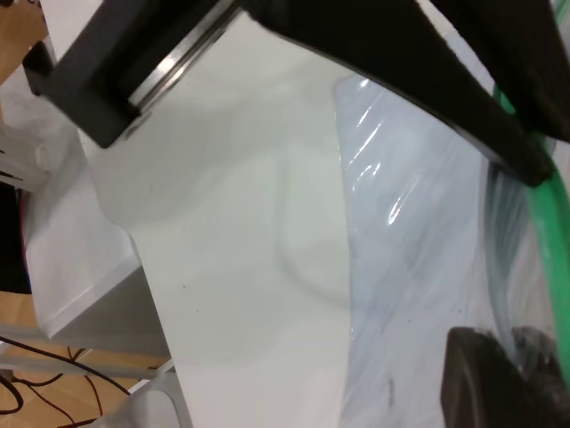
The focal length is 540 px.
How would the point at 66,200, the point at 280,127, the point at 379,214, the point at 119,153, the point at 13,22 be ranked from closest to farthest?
the point at 379,214 < the point at 280,127 < the point at 119,153 < the point at 66,200 < the point at 13,22

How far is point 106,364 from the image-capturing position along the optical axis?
1303mm

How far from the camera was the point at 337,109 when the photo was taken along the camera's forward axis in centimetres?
40.6

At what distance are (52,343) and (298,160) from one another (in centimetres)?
85.1

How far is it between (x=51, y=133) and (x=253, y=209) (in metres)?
0.983

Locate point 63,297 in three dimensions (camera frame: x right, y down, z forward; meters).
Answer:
(-0.409, 0.149, 1.033)

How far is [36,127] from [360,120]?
1.103 metres

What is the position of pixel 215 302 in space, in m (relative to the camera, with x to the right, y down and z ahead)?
(-0.049, 0.064, 0.415)

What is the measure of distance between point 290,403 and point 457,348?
26.5cm

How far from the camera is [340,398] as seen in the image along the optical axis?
0.340m

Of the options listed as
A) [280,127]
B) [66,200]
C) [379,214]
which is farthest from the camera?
[66,200]

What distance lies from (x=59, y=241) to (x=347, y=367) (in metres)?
0.891

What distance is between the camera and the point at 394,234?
1.117ft

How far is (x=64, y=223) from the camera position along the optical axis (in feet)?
3.602

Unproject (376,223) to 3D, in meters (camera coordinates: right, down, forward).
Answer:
(0.062, 0.003, 0.352)

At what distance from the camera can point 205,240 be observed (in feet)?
1.443

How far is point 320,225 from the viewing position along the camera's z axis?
38.5 centimetres

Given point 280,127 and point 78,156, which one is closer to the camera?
point 280,127

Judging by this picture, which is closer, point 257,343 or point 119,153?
point 257,343

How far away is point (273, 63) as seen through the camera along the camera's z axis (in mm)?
456

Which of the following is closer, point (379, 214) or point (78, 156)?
point (379, 214)

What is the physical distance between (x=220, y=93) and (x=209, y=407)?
26.2cm

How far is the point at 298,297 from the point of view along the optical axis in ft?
1.237
